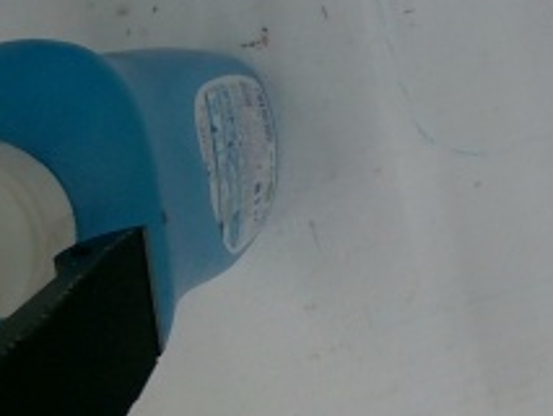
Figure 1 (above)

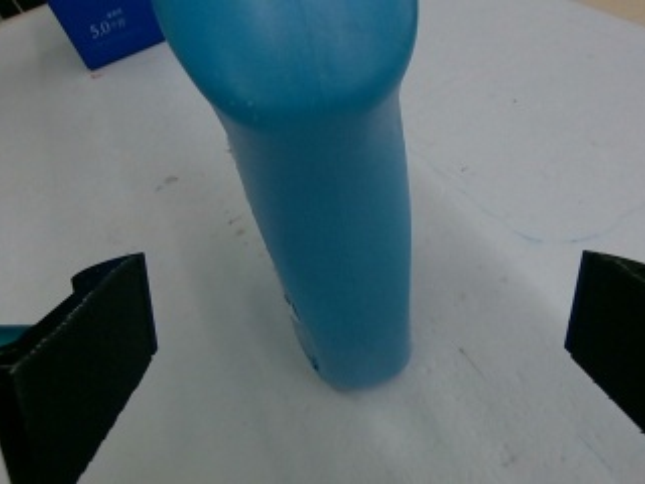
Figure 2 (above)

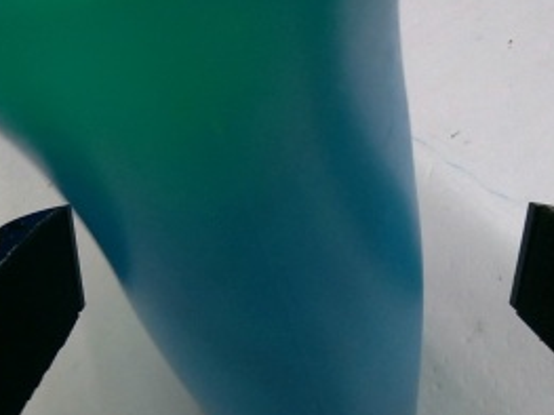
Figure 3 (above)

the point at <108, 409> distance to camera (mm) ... 150
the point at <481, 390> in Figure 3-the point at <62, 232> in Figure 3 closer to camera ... point at <62, 232> in Figure 3
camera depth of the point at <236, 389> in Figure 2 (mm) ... 196
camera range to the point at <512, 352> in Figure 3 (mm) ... 140
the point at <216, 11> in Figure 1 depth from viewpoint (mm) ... 273
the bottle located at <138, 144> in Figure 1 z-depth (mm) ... 130
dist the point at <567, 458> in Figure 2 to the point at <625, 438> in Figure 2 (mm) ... 23
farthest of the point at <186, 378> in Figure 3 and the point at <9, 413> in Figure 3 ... point at <186, 378> in Figure 3
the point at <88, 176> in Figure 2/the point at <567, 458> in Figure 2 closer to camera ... point at <567, 458> in Figure 2
